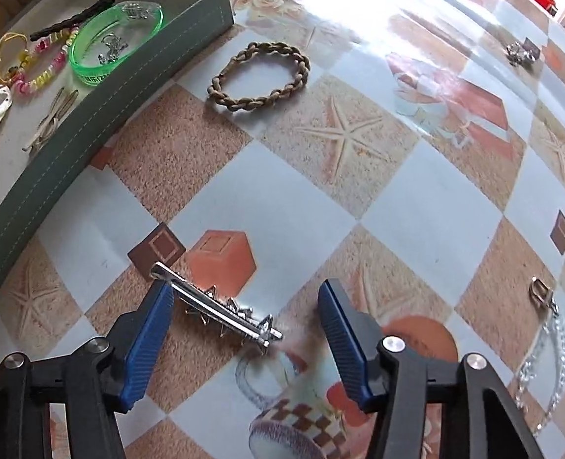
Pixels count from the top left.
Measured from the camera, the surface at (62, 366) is 6 cm away.
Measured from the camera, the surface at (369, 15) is 18 cm away.
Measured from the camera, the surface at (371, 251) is 14 cm away.
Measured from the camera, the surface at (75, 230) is 14 cm away.
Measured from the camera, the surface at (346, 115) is 15 cm away.
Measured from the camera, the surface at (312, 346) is 13 cm away.
